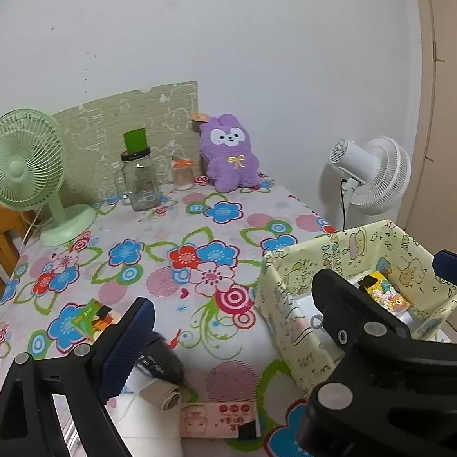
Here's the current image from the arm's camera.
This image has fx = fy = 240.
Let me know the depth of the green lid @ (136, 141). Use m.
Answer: About 0.465 metres
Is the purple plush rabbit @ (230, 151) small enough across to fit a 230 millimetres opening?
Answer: Yes
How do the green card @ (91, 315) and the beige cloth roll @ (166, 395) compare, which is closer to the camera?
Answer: The beige cloth roll
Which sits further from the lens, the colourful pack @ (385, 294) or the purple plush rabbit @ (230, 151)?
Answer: The purple plush rabbit
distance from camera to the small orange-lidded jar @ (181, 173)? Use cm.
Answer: About 59.6 centimetres
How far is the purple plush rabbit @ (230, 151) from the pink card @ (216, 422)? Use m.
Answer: About 0.553 metres
